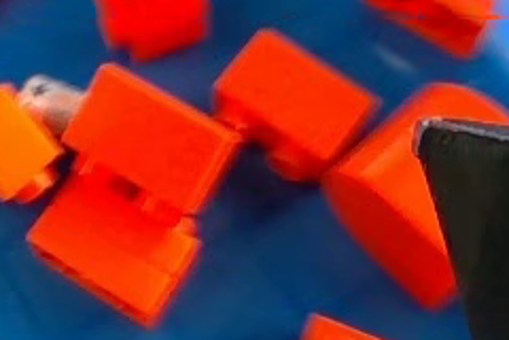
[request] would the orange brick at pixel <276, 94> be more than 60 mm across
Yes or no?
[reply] no
